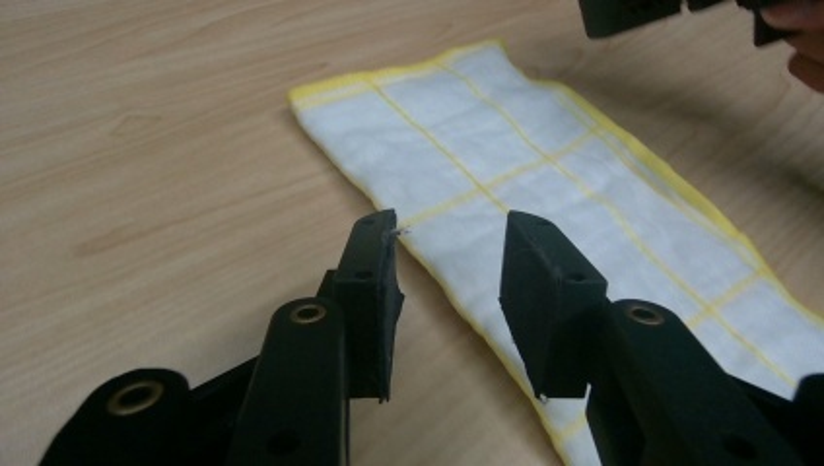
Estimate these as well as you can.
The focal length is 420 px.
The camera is 14.5 centimeters above the table.
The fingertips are 5.0 centimeters off the table.
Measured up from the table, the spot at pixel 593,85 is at 0.0 centimeters.
